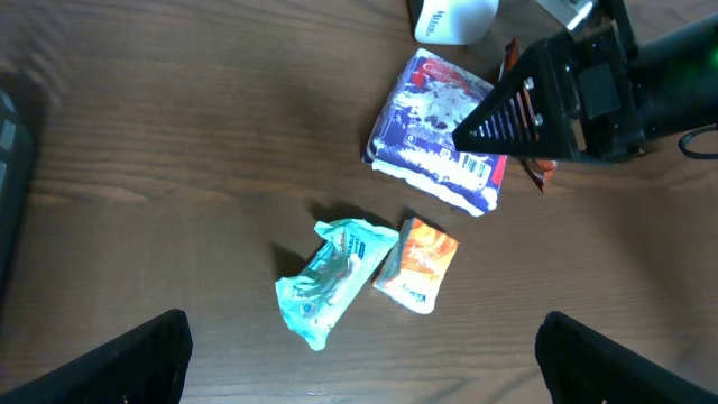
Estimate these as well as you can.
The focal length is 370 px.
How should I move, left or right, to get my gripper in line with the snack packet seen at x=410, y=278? Right.
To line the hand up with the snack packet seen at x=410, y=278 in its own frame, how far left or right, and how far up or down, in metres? You'd move 0.042 metres to the right and 0.128 metres down.
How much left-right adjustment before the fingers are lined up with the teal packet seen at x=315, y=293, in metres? Looks like 0.037 metres to the left.
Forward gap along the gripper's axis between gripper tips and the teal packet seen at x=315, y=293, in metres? Approximately 0.162 metres.
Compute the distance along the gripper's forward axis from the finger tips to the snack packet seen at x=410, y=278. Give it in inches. 7.3 inches in the pointing direction.
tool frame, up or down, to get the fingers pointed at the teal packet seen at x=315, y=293 For pointing at the teal packet seen at x=315, y=293, the required vertical shift in the gripper's own frame is down.
